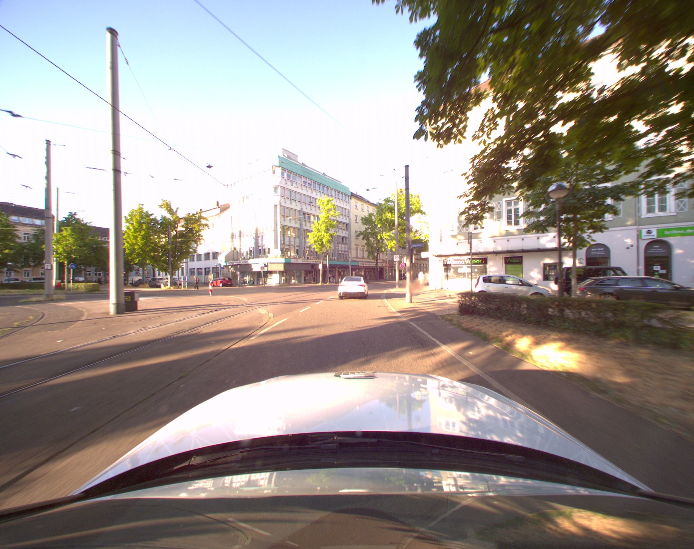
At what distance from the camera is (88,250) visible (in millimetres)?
34313

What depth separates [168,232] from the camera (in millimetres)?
33699

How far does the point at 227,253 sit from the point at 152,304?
3128 cm

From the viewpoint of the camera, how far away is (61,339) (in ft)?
21.0

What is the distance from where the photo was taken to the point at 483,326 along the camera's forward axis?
23.3 ft

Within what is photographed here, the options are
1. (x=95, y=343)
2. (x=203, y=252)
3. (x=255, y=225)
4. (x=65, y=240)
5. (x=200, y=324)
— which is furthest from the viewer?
(x=203, y=252)

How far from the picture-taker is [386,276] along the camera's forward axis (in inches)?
2700

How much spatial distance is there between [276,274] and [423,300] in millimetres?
28178

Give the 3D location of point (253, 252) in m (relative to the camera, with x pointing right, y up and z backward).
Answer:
(-16.33, 3.27, -43.24)

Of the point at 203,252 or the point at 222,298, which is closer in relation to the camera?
the point at 222,298

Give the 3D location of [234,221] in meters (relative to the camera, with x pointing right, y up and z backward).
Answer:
(-20.52, 8.77, -45.27)

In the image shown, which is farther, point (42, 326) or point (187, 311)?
point (187, 311)

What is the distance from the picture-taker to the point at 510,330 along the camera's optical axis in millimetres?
6305

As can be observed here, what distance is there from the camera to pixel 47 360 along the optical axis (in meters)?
4.82

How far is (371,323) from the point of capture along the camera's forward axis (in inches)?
323

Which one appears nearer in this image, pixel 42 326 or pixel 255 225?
pixel 42 326

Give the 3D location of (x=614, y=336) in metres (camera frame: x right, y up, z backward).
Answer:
(5.40, -1.28, -5.34)

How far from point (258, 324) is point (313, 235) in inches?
1393

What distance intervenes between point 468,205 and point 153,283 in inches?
1943

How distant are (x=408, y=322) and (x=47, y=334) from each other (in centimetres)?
1014

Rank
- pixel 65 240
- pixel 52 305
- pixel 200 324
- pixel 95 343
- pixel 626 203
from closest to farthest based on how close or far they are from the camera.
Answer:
1. pixel 95 343
2. pixel 200 324
3. pixel 52 305
4. pixel 626 203
5. pixel 65 240

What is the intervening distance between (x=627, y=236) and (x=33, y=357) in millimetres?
28982

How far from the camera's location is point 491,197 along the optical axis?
6258 millimetres
